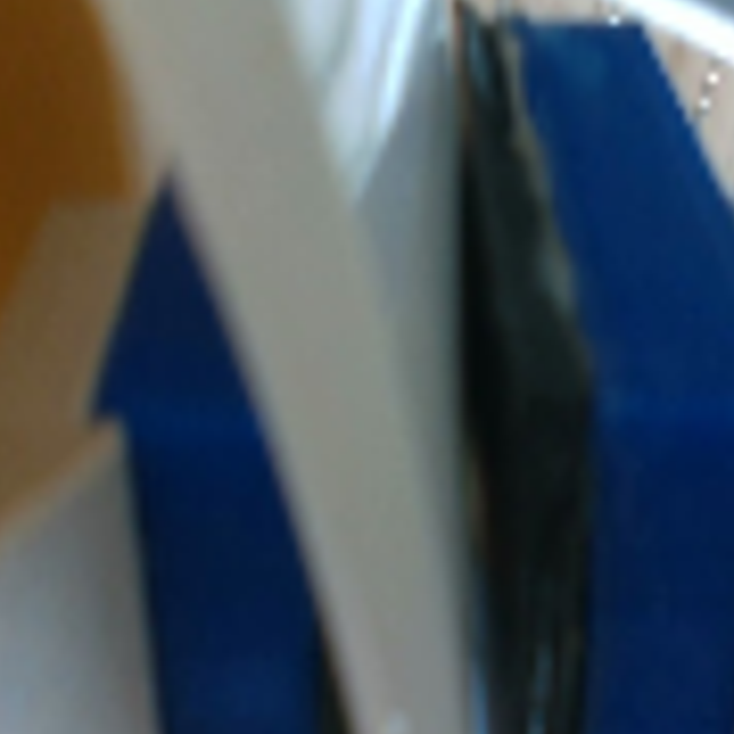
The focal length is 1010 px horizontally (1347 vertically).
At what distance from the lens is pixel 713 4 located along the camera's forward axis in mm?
292

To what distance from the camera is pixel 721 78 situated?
29.8cm

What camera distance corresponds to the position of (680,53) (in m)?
0.296

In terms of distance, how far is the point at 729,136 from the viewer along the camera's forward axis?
0.301 metres

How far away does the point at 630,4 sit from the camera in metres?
0.292

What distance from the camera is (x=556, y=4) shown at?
11.52 inches

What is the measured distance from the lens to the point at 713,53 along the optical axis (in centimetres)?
29.3
